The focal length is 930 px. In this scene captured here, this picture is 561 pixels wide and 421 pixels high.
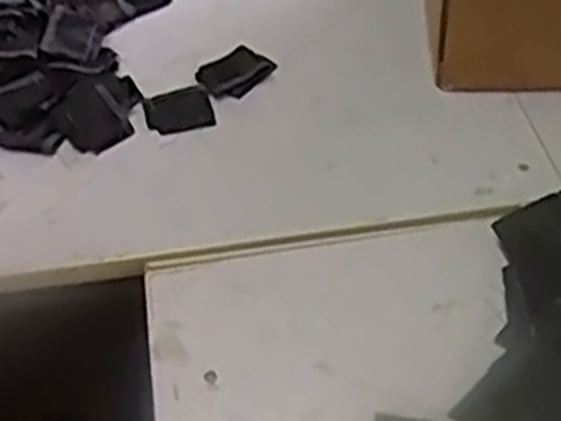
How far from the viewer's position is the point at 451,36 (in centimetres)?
72.9

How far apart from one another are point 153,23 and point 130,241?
11.83 inches

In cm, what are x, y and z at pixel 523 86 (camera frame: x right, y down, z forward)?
(19.3, -9.9, 76.0)

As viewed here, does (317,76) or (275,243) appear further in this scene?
(317,76)

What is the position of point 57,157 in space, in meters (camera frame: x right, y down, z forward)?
(-0.179, -0.043, 0.741)

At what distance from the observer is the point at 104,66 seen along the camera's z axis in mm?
815

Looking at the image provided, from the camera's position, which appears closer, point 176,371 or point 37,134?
point 176,371

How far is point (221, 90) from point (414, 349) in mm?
301

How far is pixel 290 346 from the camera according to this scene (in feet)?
1.90

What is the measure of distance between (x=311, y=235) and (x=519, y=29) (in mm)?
243

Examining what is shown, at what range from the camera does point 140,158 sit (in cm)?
72.7

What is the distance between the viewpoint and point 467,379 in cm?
54.9

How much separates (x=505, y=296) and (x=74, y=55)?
433mm

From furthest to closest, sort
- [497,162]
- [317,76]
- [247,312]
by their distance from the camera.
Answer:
1. [317,76]
2. [497,162]
3. [247,312]

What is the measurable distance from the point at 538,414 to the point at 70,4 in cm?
55.4

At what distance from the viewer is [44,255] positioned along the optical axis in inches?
25.45

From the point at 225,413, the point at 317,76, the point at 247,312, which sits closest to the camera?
the point at 225,413

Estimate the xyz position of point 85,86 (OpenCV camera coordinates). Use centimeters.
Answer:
(-16.4, -10.4, 77.6)

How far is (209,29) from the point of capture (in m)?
0.85

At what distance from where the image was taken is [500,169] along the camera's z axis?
695mm

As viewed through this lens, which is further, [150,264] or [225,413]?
[150,264]

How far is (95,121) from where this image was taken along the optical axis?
749mm

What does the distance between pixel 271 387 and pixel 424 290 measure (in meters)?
0.12
